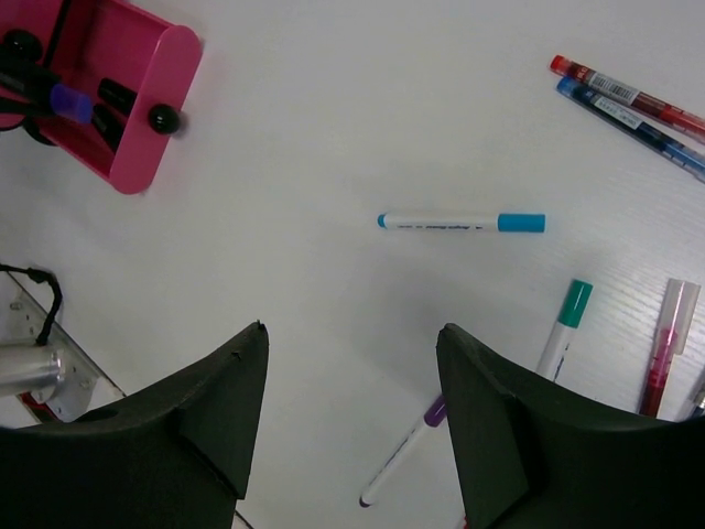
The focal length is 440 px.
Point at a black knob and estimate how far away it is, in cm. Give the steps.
Pixel: (165, 120)
Edges: (149, 119), (180, 119)
Size in pixels = 180 − 149 = 31 px
Physical size ≈ 2.9 cm
Depth = focal length × physical size ÷ size in pixels = 440 × 2.9 ÷ 31 = 41.2 cm
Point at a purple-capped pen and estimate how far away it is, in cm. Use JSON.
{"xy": [434, 416], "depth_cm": 31.9}
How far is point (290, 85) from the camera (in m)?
0.39
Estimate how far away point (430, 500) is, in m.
0.33
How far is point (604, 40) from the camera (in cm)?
27.8
